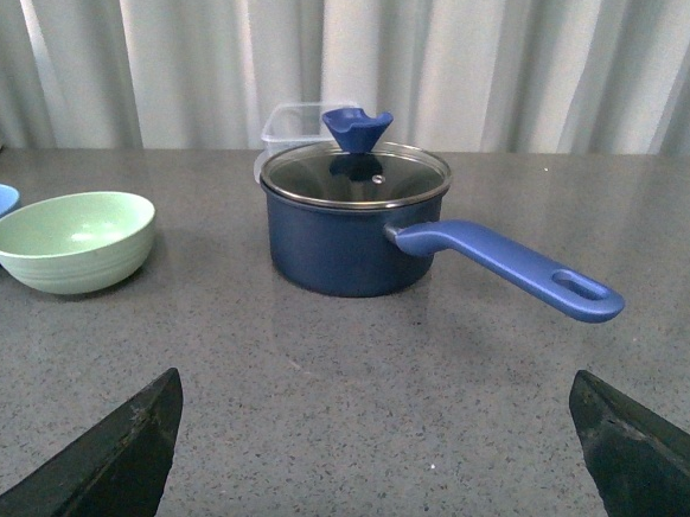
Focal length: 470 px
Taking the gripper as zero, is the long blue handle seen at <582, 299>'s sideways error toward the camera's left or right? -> Right
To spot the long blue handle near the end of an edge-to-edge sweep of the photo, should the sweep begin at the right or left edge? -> Left
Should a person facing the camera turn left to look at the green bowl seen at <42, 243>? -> No
